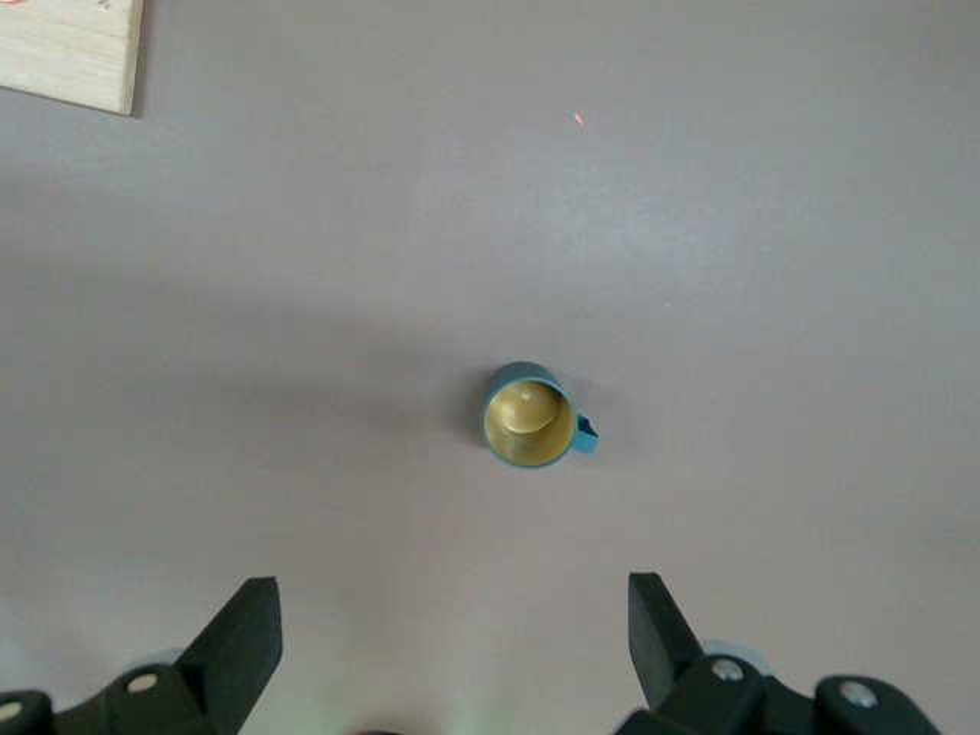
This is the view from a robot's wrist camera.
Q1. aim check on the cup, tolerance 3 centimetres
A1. no

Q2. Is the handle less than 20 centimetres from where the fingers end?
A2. no

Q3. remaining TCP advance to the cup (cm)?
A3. Something like 43.2 centimetres.

